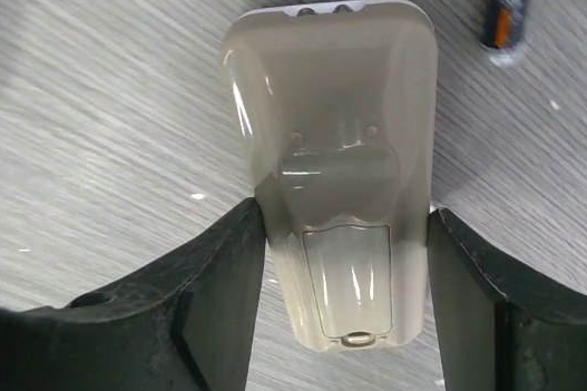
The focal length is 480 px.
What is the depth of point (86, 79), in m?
0.130
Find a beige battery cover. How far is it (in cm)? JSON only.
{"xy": [329, 62], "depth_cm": 10.7}
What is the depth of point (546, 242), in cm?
17.0
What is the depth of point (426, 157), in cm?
12.7
